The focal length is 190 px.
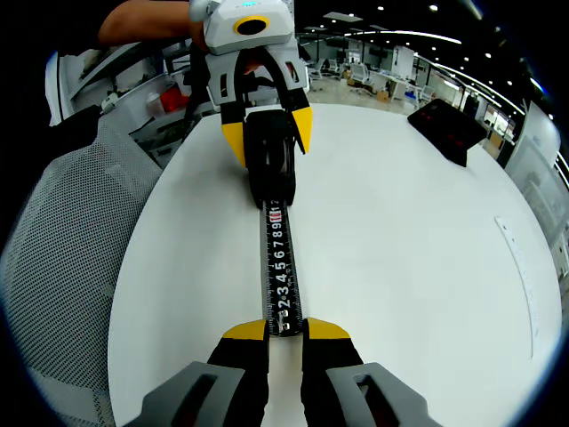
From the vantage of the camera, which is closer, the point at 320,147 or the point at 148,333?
the point at 148,333

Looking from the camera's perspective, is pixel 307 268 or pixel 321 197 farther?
pixel 321 197

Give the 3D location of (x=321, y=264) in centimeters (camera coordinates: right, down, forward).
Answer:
(2.9, 3.1, 15.3)

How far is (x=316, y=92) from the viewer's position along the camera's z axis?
2.873m

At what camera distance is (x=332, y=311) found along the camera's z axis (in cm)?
12.8

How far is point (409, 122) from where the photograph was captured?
37.4 cm

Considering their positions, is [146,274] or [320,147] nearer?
[146,274]

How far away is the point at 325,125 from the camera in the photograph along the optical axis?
318 mm

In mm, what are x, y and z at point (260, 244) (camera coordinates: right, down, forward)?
(-24, 16, 168)

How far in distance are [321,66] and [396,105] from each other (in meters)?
2.332

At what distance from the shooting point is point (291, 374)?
0.101 metres

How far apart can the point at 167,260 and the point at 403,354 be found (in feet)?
0.741

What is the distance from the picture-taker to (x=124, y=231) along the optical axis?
193mm

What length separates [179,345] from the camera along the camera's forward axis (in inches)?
4.32

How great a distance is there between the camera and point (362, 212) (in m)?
0.186

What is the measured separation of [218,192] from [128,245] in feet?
0.444

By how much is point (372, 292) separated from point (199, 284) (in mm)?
144

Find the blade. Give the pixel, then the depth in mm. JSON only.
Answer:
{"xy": [282, 258], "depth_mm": 147}
